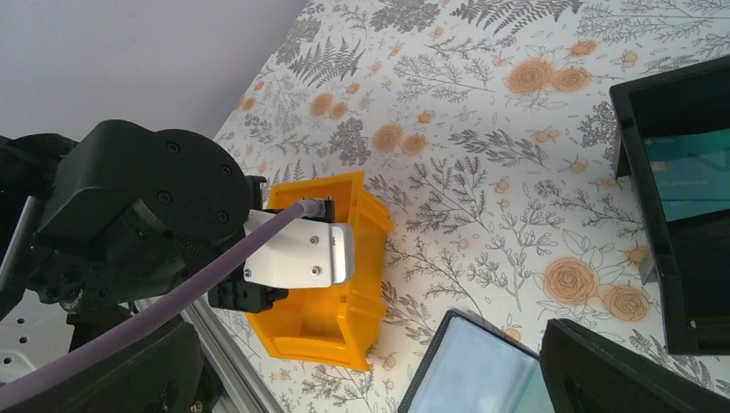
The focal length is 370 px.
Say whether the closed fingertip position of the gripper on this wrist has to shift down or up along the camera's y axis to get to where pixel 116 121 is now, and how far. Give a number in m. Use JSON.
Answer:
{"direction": "up", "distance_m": 0.070}

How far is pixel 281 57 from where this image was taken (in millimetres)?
657

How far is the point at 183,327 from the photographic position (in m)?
0.09

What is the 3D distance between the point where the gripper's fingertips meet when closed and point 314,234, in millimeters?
132

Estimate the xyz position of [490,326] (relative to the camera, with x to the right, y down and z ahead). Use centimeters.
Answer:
(10.8, 10.2, 32.1)

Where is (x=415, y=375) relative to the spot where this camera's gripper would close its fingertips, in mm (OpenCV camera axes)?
(42, 116, 237)

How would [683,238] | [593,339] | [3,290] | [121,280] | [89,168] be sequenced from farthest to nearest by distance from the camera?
[683,238]
[121,280]
[3,290]
[89,168]
[593,339]

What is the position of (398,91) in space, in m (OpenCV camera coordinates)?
(0.041, -0.154, 0.482)

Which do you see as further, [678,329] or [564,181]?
[564,181]

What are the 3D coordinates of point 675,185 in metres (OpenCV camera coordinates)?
(0.234, -0.018, 0.276)

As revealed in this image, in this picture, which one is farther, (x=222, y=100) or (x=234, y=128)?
(x=222, y=100)

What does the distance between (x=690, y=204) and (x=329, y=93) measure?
17.41 inches

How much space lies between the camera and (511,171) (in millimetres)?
363

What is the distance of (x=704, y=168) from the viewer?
10.63 inches

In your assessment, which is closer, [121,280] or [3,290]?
[3,290]

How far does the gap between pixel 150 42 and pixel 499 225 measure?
1.946 ft

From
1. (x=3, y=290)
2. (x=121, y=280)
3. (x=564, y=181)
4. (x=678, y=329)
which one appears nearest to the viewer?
(x=3, y=290)

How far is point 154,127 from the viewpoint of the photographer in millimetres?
637

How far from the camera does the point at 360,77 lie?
0.53 metres

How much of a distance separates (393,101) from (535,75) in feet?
0.56

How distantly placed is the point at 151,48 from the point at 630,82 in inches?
25.36

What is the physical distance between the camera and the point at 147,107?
61.6 cm

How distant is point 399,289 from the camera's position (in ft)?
1.24

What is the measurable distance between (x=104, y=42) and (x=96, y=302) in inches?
20.37

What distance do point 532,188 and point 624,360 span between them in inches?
11.90

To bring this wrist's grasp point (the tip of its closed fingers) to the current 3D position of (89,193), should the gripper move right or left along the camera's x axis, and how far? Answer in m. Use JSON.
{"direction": "left", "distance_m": 0.107}

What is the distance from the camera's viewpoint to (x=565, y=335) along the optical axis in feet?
0.28
